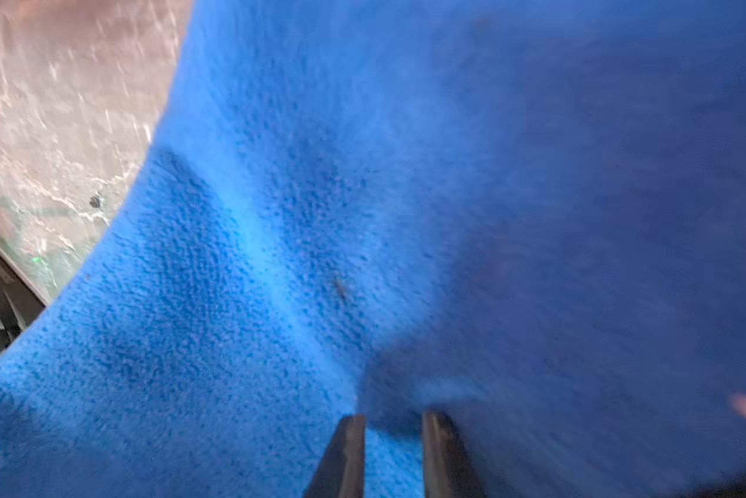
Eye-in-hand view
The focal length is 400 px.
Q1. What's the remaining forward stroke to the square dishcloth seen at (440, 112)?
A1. 11 mm

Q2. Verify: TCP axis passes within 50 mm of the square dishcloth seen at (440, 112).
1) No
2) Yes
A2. 1

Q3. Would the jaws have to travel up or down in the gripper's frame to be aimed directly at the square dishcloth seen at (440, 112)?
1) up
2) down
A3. 1

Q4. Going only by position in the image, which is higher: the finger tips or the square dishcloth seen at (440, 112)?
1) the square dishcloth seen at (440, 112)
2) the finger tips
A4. 1

